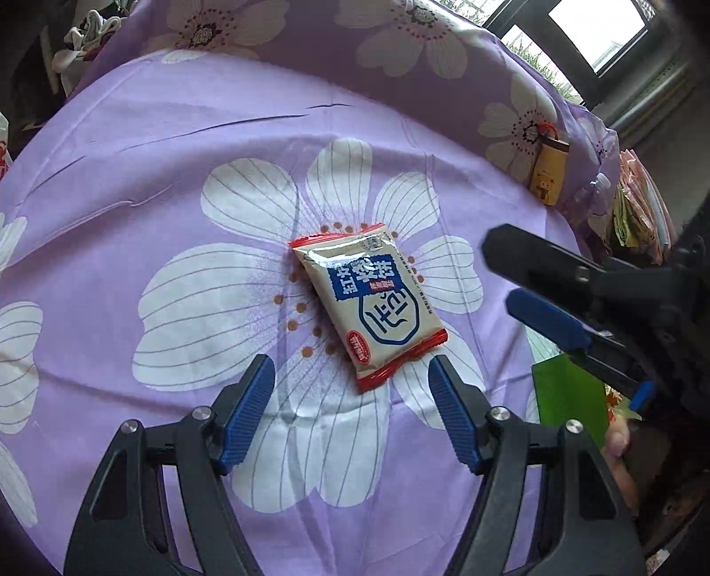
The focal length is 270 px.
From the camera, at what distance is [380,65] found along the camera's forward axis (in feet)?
0.992

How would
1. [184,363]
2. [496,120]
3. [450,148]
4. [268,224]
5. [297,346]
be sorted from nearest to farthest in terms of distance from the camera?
[184,363] < [297,346] < [268,224] < [450,148] < [496,120]

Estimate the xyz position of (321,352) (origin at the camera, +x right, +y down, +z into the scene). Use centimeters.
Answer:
(-1.8, 3.4, 14.4)

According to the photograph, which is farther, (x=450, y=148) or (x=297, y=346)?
(x=450, y=148)

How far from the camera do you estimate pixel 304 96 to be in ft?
0.782

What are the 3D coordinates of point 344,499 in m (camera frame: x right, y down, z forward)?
(-0.006, 0.108, 0.110)

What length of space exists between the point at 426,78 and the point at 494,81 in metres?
0.130

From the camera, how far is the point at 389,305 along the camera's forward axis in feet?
0.522

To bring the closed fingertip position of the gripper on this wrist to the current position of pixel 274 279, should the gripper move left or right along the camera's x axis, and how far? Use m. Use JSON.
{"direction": "left", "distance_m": 0.045}

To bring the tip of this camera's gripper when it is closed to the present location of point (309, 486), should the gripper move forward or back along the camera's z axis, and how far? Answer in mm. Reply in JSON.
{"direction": "back", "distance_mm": 24}

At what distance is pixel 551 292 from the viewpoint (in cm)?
7.3

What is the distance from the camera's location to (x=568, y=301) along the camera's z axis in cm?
6.9

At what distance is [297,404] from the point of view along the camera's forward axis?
4.92 inches

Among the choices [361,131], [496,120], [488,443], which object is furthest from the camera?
[496,120]

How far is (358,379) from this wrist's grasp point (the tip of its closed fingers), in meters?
0.015

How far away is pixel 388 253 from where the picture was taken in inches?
6.87

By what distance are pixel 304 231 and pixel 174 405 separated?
0.127 m

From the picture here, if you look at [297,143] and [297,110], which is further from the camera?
[297,110]

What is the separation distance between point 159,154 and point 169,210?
0.051 m

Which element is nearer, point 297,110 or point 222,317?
point 222,317

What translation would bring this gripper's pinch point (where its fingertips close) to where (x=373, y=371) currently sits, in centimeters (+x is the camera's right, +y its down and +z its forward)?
(1.0, 0.9, 1.2)

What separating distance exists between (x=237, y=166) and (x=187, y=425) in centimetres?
16.0

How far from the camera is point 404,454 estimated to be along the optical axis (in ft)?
0.440

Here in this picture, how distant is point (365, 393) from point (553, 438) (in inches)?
3.97

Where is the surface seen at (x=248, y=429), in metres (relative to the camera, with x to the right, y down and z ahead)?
(-0.038, 0.050, 0.082)

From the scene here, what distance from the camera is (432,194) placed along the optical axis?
0.247 meters

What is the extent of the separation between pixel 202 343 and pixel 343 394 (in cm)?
7.7
